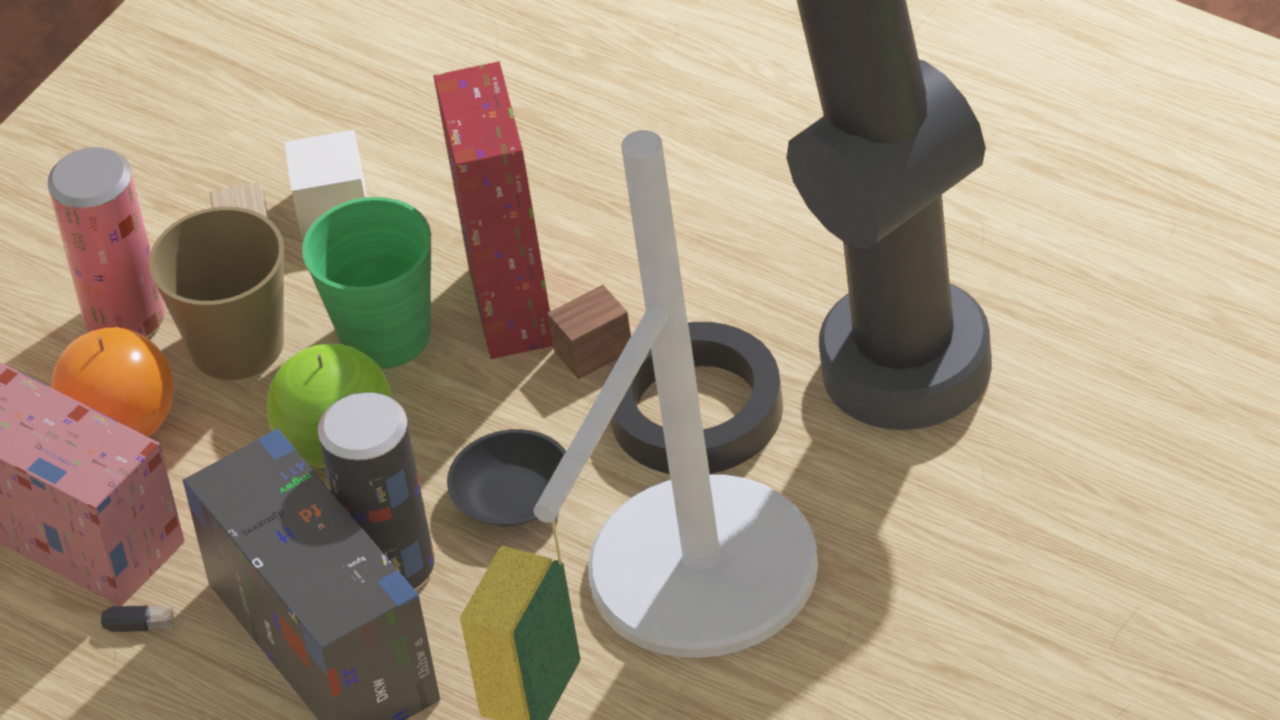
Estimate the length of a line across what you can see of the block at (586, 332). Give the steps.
Real size: about 5.4 cm
Edge pixels: (554, 350), (627, 312)
Size in pixels = sqrt((627 - 554)^2 + (350 - 312)^2) = 82 px
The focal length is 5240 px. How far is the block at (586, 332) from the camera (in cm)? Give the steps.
Depth = focal length * real size / size in pixels = 5240 * 5.4 / 82 = 345.1 cm
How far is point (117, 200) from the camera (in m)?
3.259
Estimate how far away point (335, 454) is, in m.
3.088
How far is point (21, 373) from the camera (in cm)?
321.4
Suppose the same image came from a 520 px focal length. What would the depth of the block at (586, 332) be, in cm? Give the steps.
Depth = focal length * real size / size in pixels = 520 * 5.4 / 82 = 34.2 cm
